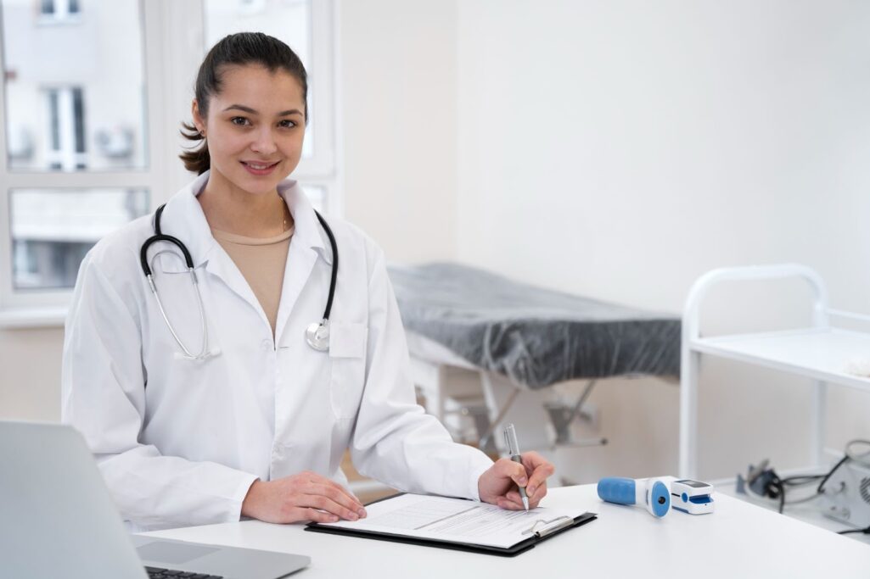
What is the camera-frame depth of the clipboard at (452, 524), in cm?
102.3
